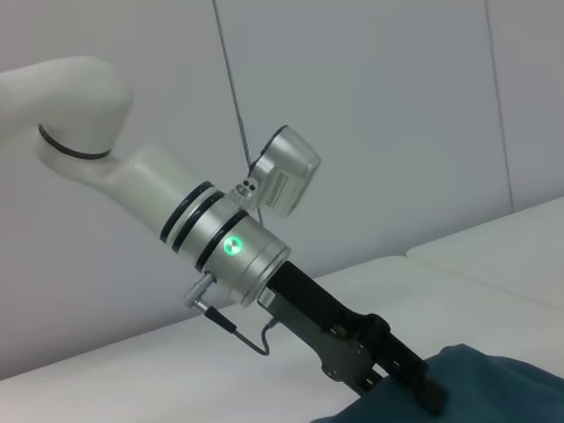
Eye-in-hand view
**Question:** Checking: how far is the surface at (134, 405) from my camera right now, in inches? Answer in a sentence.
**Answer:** In camera coordinates, the surface at (134, 405) has a depth of 28.2 inches.

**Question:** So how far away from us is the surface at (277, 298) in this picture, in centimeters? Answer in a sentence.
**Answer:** From where the picture was taken, the surface at (277, 298) is about 56.4 centimeters away.

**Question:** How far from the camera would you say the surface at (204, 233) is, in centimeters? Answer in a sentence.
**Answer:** The distance between the lens and the surface at (204, 233) is 56.1 centimeters.

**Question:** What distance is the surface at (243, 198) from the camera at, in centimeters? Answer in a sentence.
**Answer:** Along the camera's viewing axis, the surface at (243, 198) is 61.8 centimeters out.

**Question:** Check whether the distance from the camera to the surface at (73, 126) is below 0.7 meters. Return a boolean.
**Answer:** true

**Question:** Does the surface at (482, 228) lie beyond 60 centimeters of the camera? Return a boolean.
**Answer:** true

